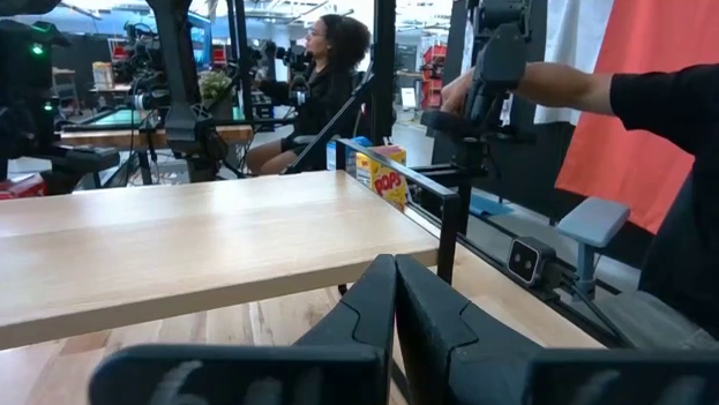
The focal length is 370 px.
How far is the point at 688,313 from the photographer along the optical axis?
635mm

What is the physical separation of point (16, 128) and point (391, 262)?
18.65 inches

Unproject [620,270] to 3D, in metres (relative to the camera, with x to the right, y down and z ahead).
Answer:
(1.569, 0.410, 2.206)

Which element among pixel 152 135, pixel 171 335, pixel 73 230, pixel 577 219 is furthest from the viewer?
pixel 152 135

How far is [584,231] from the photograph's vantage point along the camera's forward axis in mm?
837

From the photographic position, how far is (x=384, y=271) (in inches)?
3.57

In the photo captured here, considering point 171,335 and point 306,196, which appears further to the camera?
point 171,335

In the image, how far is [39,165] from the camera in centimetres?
42.3

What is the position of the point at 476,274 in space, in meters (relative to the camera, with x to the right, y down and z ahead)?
(0.153, 0.094, 0.488)

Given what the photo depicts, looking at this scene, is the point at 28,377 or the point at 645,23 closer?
the point at 28,377

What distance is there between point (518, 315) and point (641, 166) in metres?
1.88

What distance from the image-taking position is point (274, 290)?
0.20m

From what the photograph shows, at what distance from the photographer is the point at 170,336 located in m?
0.37

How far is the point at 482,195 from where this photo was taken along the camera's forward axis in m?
3.23

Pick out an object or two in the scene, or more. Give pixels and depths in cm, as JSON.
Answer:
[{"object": "shelf", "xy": [189, 232], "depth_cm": 24.0}]

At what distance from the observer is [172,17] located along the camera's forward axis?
23.70 inches

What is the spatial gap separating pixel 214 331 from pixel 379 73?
1.843ft

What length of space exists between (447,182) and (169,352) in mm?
883
